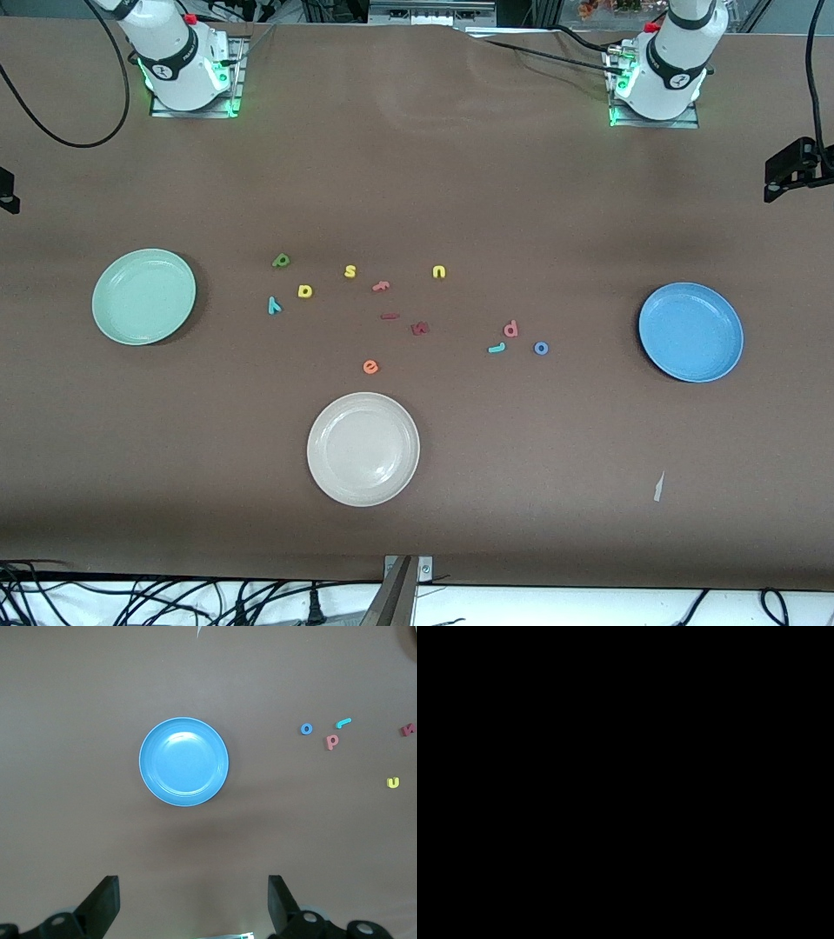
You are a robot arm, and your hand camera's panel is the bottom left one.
Is 0.92 metres more than the distance from the fingertips to the blue plate at (184, 762)? Yes or no? -> Yes
